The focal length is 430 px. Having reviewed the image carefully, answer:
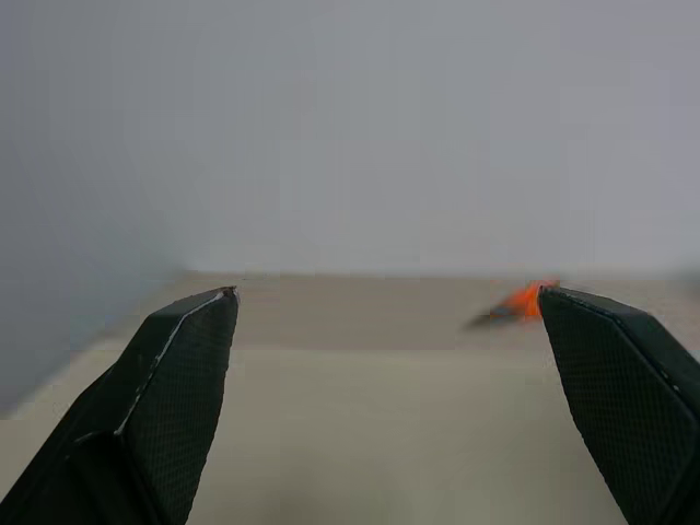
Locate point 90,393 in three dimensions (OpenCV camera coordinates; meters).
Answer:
(-0.037, 0.019, 0.061)

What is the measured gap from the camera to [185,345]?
73 mm

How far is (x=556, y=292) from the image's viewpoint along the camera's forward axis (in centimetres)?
9.5

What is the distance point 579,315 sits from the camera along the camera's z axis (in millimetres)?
84

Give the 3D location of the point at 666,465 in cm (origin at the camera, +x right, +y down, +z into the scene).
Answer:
(4.5, 2.9, 6.0)

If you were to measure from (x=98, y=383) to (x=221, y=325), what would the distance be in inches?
1.23

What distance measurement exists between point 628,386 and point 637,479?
0.047 feet

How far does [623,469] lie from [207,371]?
0.245 ft

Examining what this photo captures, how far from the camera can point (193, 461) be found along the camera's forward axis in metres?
0.073

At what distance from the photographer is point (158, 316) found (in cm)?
7.5

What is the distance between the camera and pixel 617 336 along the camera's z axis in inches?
2.80

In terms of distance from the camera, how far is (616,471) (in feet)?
0.236

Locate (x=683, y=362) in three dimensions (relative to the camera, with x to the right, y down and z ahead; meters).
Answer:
(0.049, 0.015, 0.063)

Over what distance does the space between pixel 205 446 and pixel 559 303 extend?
7.7 centimetres

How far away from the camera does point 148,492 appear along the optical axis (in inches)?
2.36

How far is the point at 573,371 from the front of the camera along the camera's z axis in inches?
3.43

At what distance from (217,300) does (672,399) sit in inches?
3.16
